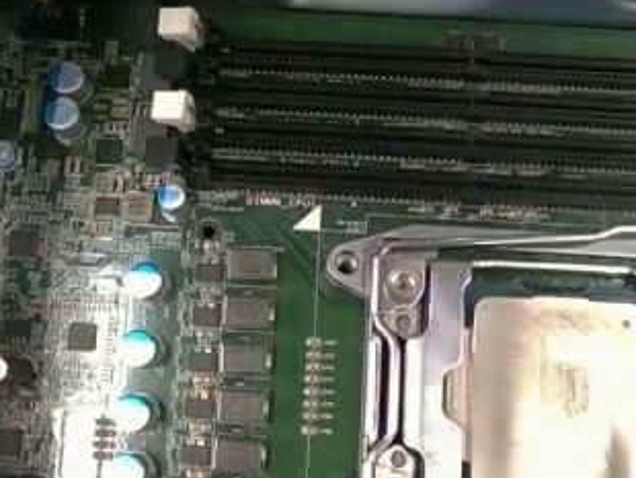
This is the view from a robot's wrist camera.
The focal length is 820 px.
### Please tell me the depth of the surface at (x=544, y=251) as seen from the camera. [centimeters]
18.7

### Please tell me the depth of the cpu cover located at (x=411, y=399) as seen from the camera. [centimeters]
17.6

### Tell me how far into the scene the surface at (x=273, y=380) sits, measured from the camera. [centimeters]
18.1

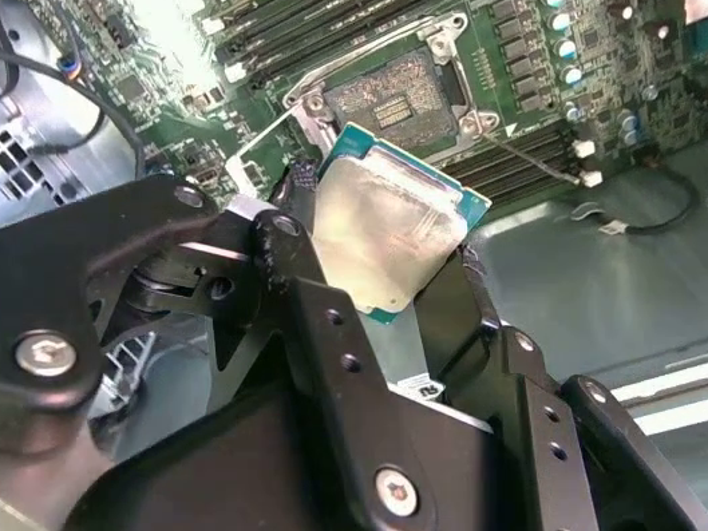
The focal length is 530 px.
### Please tell me the depth of the surface at (x=324, y=6) as seen from the camera. [centimeters]
25.6

### Please tell me the depth of the surface at (x=671, y=411) as seen from the camera. [centimeters]
20.5

### Tell me how far into the scene the surface at (x=149, y=368) sits, measured from the camera. [centimeters]
37.7

